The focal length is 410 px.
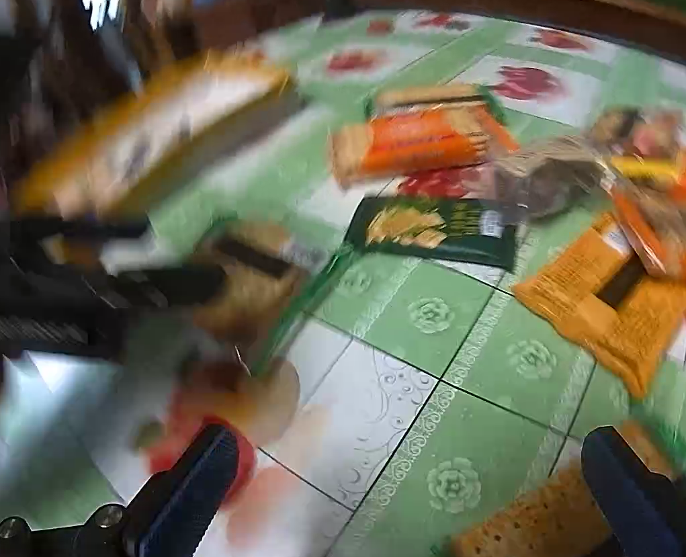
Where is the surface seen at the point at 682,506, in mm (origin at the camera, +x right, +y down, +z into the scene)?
(65, 45, 51)

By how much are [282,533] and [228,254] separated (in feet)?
0.479

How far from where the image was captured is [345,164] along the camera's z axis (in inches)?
10.33

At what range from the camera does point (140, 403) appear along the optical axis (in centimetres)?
19.6

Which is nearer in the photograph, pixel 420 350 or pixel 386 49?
pixel 420 350

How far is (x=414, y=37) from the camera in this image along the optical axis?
0.484 meters

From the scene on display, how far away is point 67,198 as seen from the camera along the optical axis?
1.160ft

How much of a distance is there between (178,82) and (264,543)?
478 mm

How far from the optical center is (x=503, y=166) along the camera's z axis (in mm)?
219

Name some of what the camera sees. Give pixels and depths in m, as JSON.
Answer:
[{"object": "square cracker pack", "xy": [532, 544], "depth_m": 0.104}, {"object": "round pack", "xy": [256, 282], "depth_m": 0.208}]

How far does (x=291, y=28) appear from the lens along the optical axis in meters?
0.631

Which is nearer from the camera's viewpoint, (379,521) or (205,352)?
(379,521)

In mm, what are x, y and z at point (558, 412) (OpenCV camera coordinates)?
(89, 56, 148)

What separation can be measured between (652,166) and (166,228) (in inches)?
13.30

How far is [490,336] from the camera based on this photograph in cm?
18.1

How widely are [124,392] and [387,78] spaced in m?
0.368

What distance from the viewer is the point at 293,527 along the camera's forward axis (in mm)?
142

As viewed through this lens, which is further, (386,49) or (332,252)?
(386,49)
